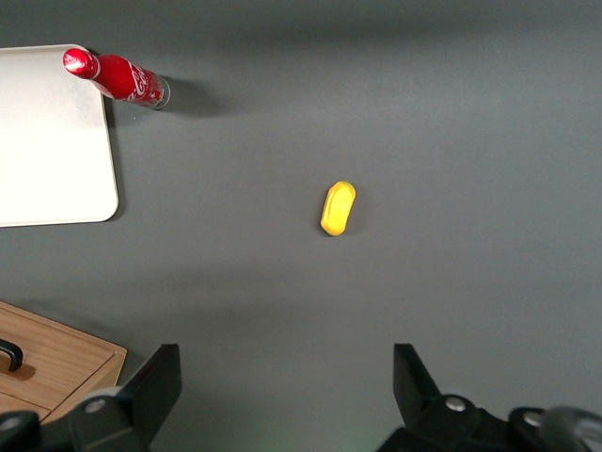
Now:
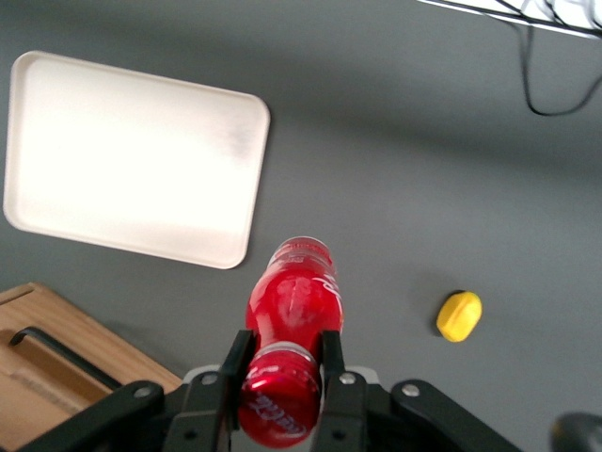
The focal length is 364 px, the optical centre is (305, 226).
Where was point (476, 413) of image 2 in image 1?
[393, 305]
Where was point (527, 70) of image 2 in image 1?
out of view
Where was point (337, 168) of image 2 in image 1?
[178, 94]
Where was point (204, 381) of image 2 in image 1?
on the gripper
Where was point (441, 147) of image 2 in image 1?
[273, 45]
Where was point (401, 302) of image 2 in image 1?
[282, 212]
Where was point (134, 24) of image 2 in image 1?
out of view
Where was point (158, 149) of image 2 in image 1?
[8, 122]
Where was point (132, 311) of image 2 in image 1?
[36, 285]
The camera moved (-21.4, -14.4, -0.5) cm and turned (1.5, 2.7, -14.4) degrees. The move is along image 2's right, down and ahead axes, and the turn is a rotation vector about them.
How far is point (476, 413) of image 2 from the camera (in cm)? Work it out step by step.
In image 1: (393, 305)
Lens distortion: small
Corrected for the turn = (393, 305) rotated by (-1.5, -2.7, 14.4) degrees = (352, 331)
Parallax in x = 352 - 476 = -124 px
Pixels from centre = 352 - 305 = 47 px
Depth = (focal length × move right - pixels from centre × move ahead) / parallax = (364 × (-21.4) - 47 × (-0.5)) / (-124) = (-7789.6 - (-23.5)) / (-124) = -7766.1 / (-124) = 62.6 cm
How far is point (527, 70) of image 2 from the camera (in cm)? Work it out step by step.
In image 1: out of view, so can't triangulate
Depth by eye ≈ 53.3 cm
